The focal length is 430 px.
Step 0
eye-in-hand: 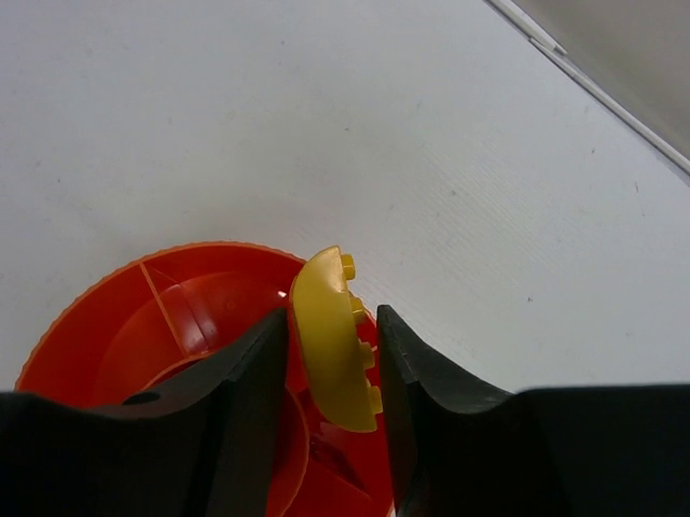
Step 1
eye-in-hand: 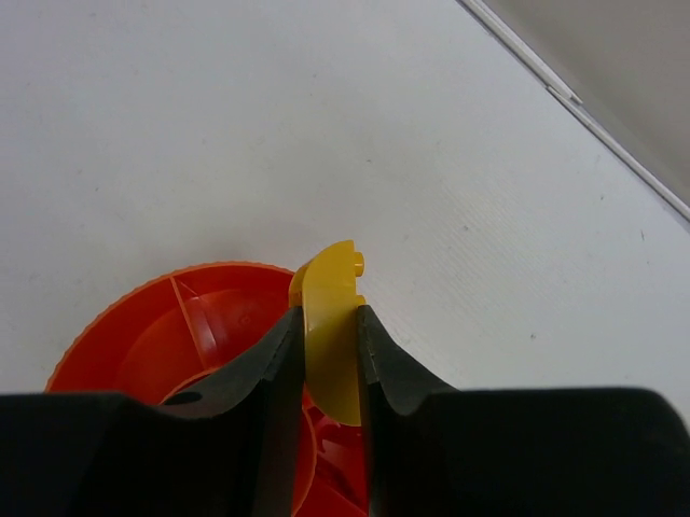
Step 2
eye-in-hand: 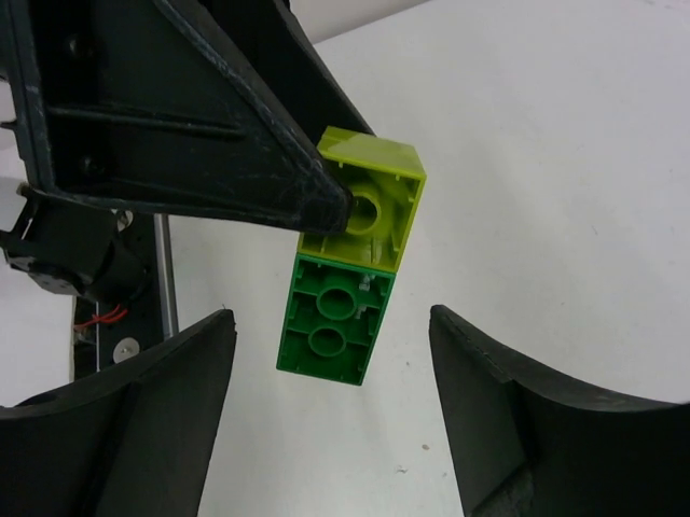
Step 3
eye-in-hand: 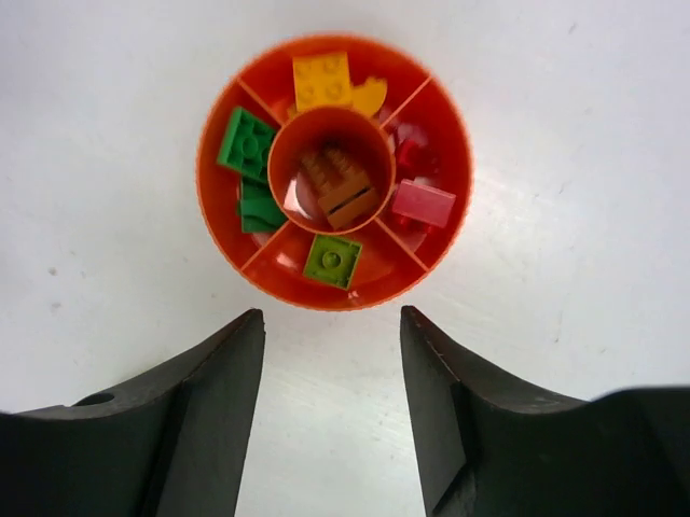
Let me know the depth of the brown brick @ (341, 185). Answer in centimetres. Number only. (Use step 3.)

23.7

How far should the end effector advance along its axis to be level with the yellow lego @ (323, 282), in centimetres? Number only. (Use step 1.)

0.5

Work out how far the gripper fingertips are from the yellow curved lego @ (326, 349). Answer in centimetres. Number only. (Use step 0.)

1.4

